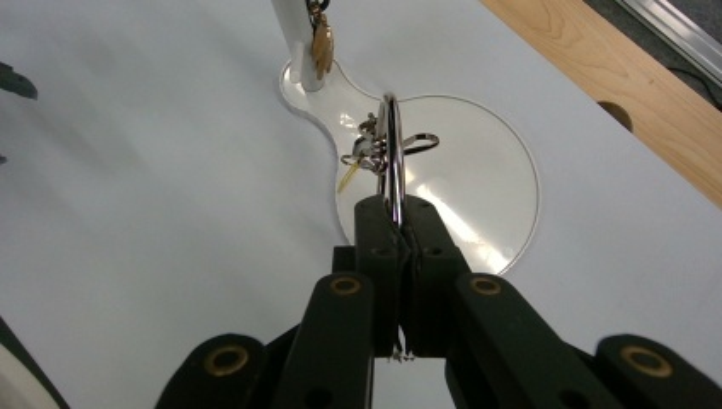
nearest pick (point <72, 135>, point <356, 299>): Point <356, 299>
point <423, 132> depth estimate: 0.315 meters
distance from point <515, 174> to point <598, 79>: 0.144 meters
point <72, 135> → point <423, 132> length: 0.320 meters
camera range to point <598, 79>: 0.351 meters
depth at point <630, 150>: 0.319 meters
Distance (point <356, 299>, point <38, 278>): 0.379 meters
